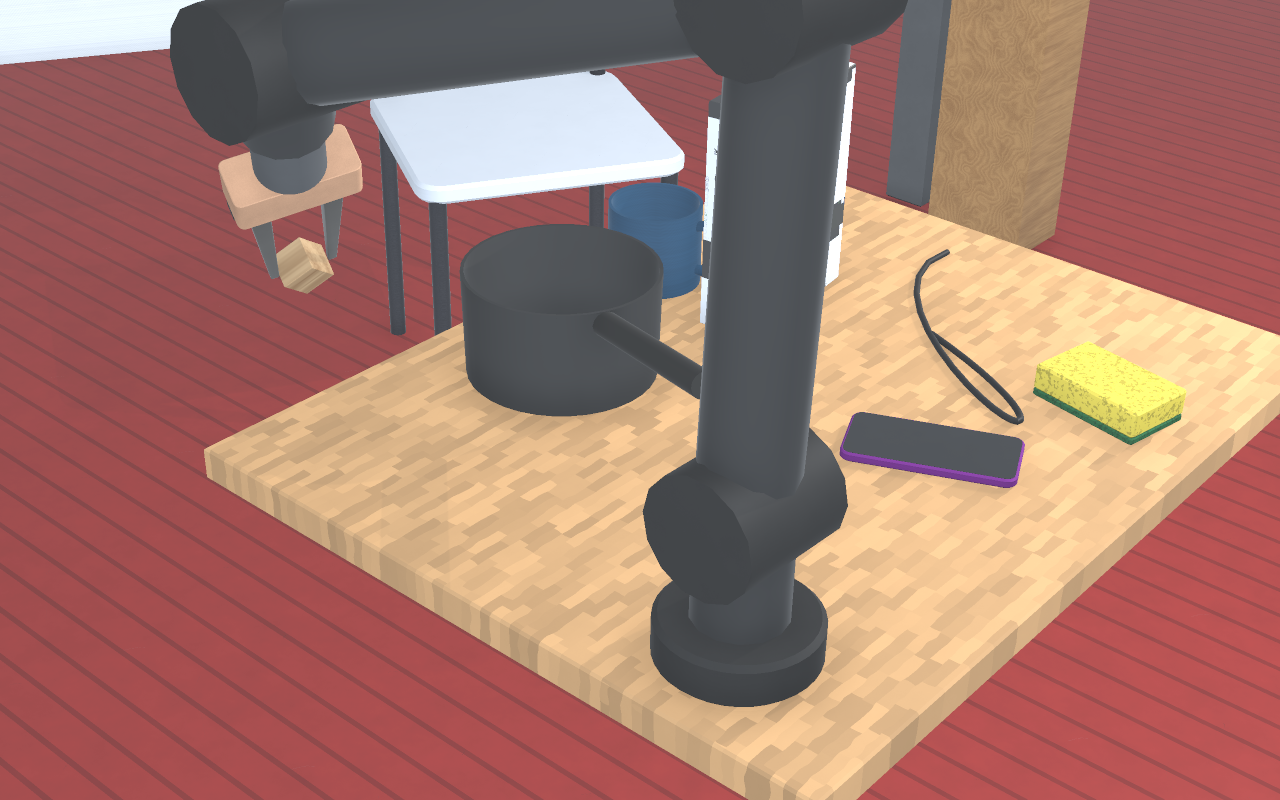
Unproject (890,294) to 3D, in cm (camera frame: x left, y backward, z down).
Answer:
(-23.3, -168.3, -9.8)

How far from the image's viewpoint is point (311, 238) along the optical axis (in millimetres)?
3639

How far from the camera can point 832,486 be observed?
115.6cm

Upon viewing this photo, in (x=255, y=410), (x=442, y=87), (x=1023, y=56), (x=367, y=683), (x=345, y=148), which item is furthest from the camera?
(x=1023, y=56)

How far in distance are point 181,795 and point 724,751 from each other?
1.321m

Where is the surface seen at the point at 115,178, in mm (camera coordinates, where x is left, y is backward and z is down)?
(1123, -3871, -474)

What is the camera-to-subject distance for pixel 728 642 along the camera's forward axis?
1.181 metres

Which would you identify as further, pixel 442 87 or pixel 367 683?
pixel 367 683

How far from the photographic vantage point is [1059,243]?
3.684m

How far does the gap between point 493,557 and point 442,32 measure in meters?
0.422

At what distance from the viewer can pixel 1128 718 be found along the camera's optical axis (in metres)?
2.432

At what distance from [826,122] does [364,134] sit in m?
3.222

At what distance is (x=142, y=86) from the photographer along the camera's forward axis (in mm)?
4328

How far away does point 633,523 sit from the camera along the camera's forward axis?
135.7 cm

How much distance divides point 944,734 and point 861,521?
111.7 cm

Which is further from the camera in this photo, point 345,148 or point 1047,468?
point 1047,468

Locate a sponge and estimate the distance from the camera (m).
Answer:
(1109,392), 1.478 m

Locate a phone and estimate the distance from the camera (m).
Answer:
(933, 449), 1.438 m

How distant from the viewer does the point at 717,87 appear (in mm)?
4393
